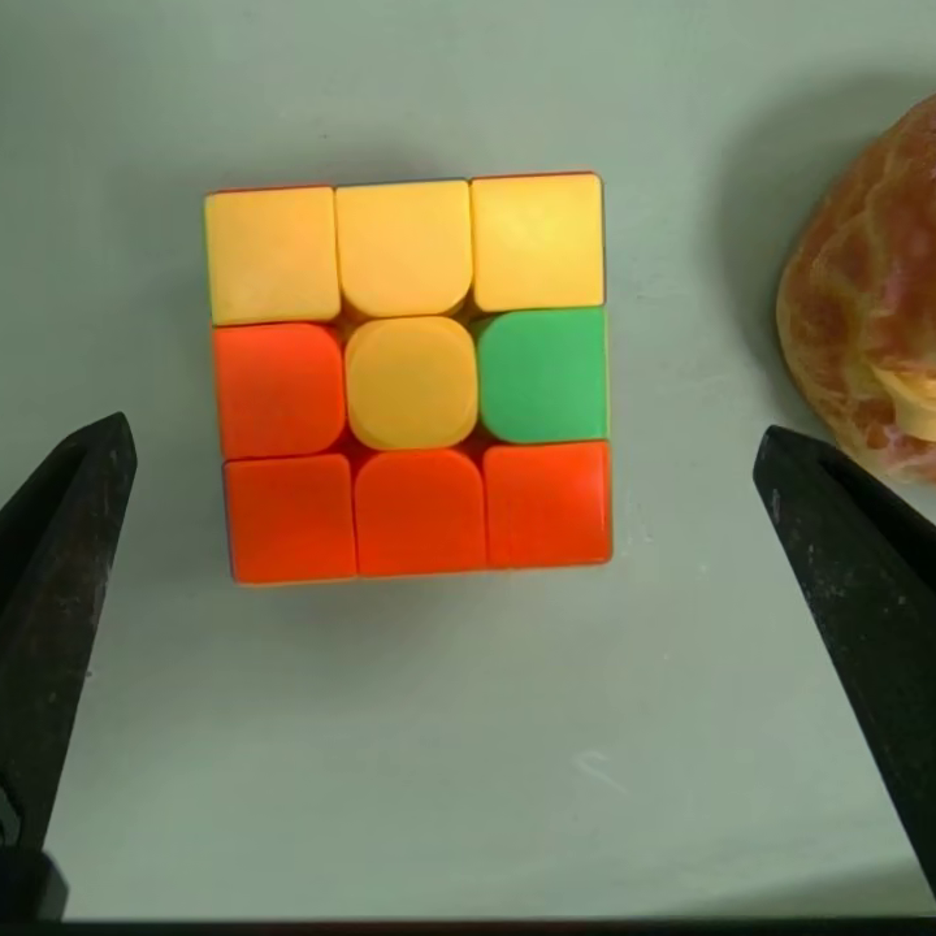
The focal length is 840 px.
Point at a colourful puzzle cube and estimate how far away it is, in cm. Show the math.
Position in the image: (410, 346)
Opposite edges: (402, 183), (422, 574)
Apparent span = √((422 − 402)² + (574 − 183)²) = 392 px
Physical span ≈ 5.4 cm
Depth = focal length × physical span / apparent span = 840 × 5.4 / 392 = 11.6 cm
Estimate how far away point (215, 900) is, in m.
0.186
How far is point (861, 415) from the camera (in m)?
0.152
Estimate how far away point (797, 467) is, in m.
0.110
